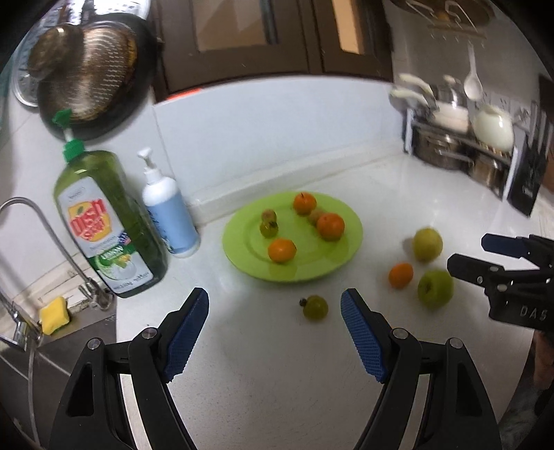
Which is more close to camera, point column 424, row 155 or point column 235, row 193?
Point column 235, row 193
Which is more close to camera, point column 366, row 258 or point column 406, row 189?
Point column 366, row 258
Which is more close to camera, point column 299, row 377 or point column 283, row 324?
Point column 299, row 377
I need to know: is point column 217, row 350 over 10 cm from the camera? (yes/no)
Yes
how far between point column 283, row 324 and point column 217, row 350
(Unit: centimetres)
About 8.1 cm
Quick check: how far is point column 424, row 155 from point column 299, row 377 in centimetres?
About 71.7 cm
